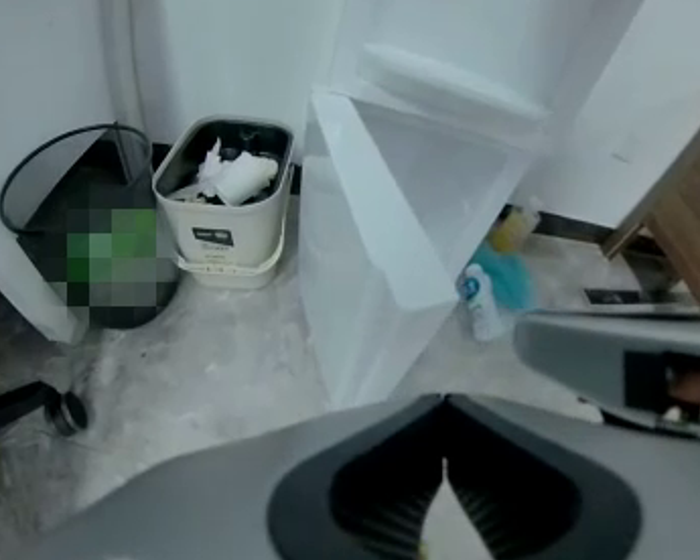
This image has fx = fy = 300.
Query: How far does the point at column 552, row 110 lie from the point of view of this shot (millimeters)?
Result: Its depth is about 272 millimeters.
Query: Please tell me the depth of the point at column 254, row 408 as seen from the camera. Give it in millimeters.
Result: I'd say 479 millimeters.
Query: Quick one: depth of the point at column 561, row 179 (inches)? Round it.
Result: It's about 25 inches away.
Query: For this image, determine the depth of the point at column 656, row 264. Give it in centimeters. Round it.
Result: 80 centimeters from the camera.
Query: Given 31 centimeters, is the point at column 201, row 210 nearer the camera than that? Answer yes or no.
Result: No.
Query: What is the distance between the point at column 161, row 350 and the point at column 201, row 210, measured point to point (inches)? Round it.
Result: It comes to 10 inches.
